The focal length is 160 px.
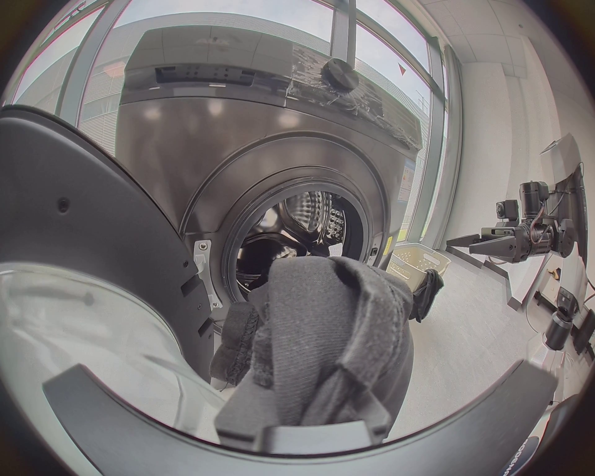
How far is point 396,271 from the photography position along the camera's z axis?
2.151 feet

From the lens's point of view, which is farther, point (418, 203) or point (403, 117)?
point (418, 203)

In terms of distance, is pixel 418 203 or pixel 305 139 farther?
pixel 418 203

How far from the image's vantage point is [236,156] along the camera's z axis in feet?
0.609

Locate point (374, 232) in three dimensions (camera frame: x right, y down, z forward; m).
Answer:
(0.188, -0.011, 0.370)

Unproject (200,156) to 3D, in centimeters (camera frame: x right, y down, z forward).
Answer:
(-11.7, -9.7, 16.7)

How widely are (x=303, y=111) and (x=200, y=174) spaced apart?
0.535 ft

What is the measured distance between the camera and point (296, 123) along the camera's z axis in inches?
7.78

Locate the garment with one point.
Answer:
(328,328)

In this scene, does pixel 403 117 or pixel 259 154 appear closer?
pixel 259 154

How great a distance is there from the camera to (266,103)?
0.170m

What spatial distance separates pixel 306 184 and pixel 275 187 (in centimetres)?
5.0

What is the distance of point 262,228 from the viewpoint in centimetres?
54.6

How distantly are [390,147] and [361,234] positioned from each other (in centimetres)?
20.2

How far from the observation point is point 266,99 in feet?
0.546

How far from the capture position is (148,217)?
11.1 centimetres

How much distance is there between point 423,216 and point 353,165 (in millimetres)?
1951

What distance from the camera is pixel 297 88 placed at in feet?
0.559
